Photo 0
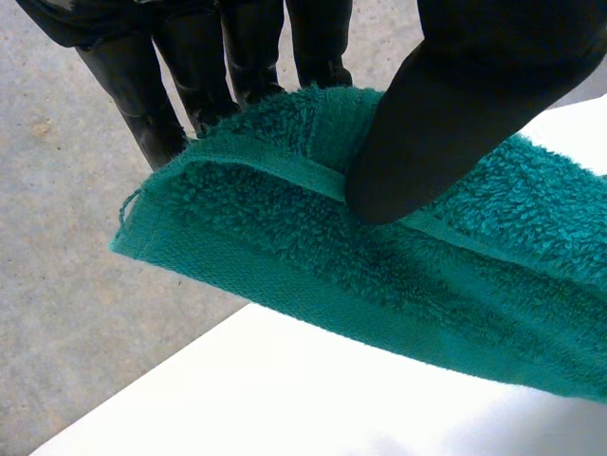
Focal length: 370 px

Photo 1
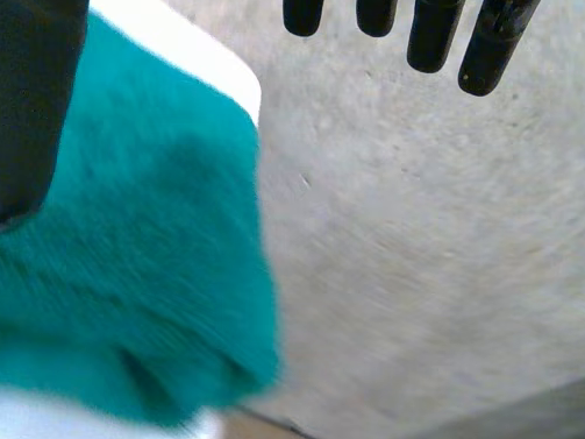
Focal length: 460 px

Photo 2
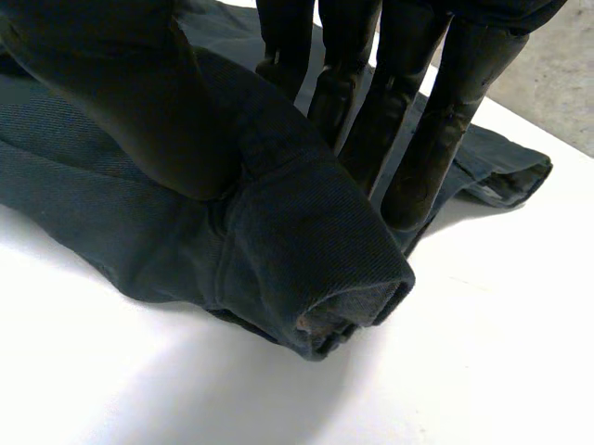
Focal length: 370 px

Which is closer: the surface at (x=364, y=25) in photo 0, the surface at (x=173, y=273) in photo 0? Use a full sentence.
Of the surface at (x=364, y=25) in photo 0 and the surface at (x=173, y=273) in photo 0, the camera is closer to the surface at (x=173, y=273) in photo 0.

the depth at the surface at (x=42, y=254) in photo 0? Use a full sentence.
Looking through the camera, the surface at (x=42, y=254) in photo 0 is about 55.9 centimeters away.

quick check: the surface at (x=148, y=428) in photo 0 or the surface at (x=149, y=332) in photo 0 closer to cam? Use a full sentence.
Of the two, the surface at (x=148, y=428) in photo 0 and the surface at (x=149, y=332) in photo 0, the one nearest the camera is the surface at (x=148, y=428) in photo 0.

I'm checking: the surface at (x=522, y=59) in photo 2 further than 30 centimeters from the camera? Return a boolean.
True

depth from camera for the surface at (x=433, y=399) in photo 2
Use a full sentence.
The scene depth at the surface at (x=433, y=399) in photo 2 is 14.9 centimeters.

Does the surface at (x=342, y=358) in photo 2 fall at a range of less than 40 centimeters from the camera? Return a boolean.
True

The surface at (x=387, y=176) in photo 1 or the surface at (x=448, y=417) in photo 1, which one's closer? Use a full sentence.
Of the surface at (x=448, y=417) in photo 1 and the surface at (x=387, y=176) in photo 1, the shallower in depth is the surface at (x=387, y=176) in photo 1.

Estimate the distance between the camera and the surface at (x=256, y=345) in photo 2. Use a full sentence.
The surface at (x=256, y=345) in photo 2 lies at roughly 14.0 centimeters from the camera.

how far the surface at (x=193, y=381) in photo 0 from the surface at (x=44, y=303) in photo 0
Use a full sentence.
The surface at (x=193, y=381) in photo 0 and the surface at (x=44, y=303) in photo 0 sit about 27.2 centimeters from each other.

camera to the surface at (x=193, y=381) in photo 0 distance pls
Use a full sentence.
From the lens, the surface at (x=193, y=381) in photo 0 is about 50.5 centimeters away.

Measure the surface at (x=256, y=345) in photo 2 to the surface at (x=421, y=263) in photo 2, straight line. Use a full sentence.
As the crow flies, the surface at (x=256, y=345) in photo 2 to the surface at (x=421, y=263) in photo 2 is 11.8 centimeters.

